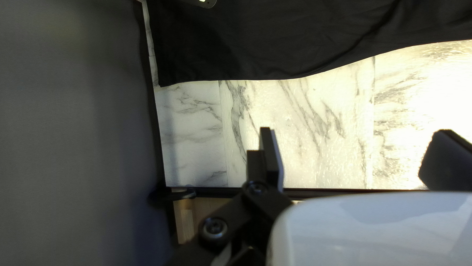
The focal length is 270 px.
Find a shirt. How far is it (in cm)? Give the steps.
Pixel: (275, 39)
Edges: (154, 43), (431, 43)
Size in the image = 431 - 154 = 277 px
Physical size ≈ 53.7 cm
Depth = focal length * physical size / size in the image = 270 * 53.7 / 277 = 52.3 cm
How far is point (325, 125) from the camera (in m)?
0.538
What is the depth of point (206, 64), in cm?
56.4
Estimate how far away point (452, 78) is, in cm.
47.1
